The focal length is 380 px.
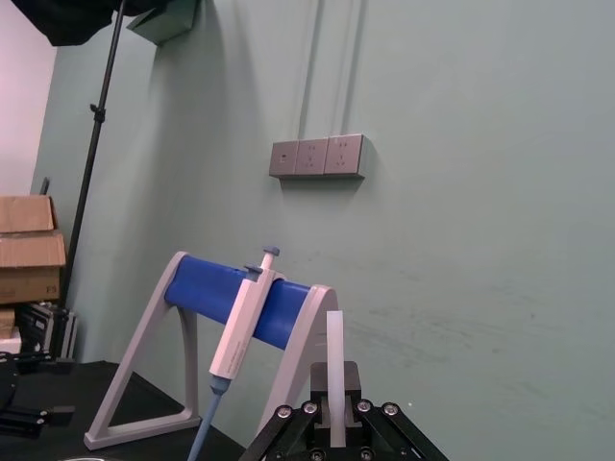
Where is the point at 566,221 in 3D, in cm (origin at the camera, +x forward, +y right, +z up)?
(58.7, 40.0, 2.4)

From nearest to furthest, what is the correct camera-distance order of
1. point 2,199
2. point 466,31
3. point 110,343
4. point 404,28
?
point 466,31, point 404,28, point 110,343, point 2,199

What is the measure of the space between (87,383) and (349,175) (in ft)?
2.12

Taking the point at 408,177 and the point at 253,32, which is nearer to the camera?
the point at 408,177

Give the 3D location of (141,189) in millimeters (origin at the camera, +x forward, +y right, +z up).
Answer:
(1411, -635, 176)

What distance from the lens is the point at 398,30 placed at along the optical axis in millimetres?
818

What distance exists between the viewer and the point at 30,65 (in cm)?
219.0

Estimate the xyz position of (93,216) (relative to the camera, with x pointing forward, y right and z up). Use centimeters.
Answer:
(164.4, -95.2, 8.8)

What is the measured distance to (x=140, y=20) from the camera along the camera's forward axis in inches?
53.68

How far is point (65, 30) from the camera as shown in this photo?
1.10 meters

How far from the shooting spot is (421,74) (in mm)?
772

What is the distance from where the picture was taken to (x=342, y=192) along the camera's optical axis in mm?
853

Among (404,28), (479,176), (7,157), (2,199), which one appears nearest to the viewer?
(479,176)

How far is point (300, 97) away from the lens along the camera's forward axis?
970 mm

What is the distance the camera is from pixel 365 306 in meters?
0.78

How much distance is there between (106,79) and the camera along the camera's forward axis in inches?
42.41

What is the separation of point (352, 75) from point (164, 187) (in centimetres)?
77.5

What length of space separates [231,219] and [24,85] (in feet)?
6.57

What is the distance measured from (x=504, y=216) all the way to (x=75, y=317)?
5.322 feet

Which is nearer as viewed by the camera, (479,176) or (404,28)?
(479,176)

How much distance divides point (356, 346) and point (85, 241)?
1426mm

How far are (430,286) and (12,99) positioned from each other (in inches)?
101.61

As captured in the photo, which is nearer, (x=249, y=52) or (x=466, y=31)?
(x=466, y=31)
